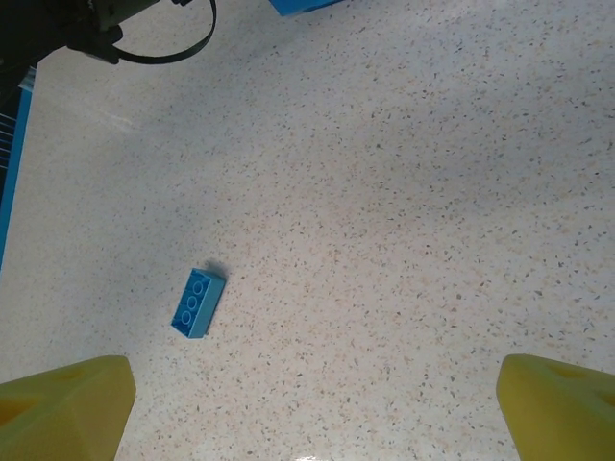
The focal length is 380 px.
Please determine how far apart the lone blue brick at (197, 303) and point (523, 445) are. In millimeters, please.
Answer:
approx 328 mm
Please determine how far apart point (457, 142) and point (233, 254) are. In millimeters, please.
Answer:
approx 236 mm
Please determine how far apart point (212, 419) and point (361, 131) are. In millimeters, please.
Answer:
approx 307 mm
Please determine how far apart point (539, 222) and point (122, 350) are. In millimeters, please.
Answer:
approx 453 mm
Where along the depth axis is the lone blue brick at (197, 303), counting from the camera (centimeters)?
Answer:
The depth is 37.1 cm.
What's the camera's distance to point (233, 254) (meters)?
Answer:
Point (233, 254) sits about 0.390 m away.
